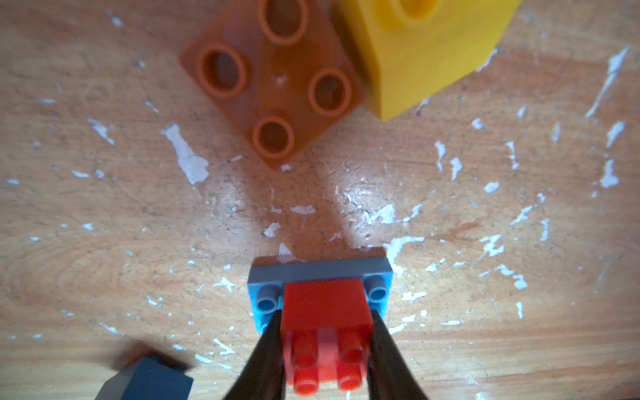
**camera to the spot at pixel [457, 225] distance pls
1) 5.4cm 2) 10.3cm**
2

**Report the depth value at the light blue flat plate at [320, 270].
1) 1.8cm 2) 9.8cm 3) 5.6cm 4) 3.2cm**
2

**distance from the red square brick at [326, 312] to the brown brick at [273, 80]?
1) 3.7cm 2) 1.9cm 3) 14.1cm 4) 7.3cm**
4

